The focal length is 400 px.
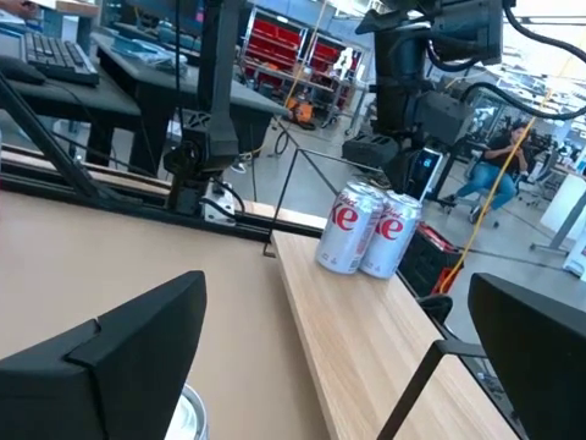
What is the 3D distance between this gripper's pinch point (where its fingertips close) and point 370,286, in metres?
0.47

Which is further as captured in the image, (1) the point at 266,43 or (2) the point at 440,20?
(1) the point at 266,43

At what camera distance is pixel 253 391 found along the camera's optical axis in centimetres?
38.7

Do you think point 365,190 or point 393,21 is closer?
point 393,21

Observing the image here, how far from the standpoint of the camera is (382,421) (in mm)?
348

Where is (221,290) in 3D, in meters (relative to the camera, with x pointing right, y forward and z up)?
(-0.093, 0.520, -0.092)

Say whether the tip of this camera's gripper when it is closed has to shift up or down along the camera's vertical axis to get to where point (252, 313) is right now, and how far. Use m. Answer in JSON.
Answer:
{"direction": "down", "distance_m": 0.098}

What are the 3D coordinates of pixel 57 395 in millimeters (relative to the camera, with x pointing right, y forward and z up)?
(-31, 52, -23)

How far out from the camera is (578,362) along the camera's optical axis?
0.07 m

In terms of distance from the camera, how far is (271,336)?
0.47 m

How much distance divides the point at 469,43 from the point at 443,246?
7.155 feet

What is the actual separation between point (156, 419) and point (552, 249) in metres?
4.93

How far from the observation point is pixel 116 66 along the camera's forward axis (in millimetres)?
1049

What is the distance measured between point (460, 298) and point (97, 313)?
2852 millimetres

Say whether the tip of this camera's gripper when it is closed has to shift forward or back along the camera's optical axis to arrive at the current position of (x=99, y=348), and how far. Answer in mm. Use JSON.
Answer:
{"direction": "back", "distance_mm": 45}

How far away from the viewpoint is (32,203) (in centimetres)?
55.8

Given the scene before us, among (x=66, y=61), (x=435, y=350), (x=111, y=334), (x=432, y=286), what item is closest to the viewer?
(x=111, y=334)

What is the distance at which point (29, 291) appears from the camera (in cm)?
41.2

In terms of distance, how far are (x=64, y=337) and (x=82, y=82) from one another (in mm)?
1059

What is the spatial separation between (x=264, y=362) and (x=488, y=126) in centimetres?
456.4

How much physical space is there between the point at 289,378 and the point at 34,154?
1.788ft

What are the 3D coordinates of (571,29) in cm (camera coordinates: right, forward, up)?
(289.2, 402.0, 196.8)

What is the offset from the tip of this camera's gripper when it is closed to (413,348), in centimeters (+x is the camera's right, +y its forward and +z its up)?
(12.6, 34.7, -13.0)

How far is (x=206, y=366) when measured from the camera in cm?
39.7

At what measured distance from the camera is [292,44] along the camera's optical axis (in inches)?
167.01

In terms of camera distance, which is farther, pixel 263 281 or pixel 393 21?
pixel 263 281

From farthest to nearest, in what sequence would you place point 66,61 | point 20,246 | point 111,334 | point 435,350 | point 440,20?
point 66,61, point 20,246, point 440,20, point 435,350, point 111,334
